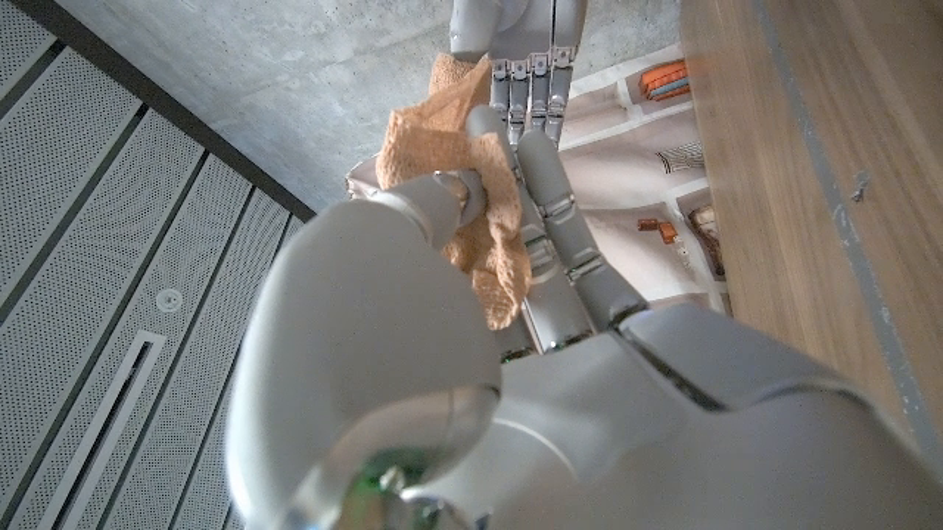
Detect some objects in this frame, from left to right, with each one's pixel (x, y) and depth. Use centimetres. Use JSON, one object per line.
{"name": "small gray object", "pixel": [168, 301], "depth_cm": 110.9}
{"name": "white storage shelf", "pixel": [612, 137], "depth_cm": 71.1}

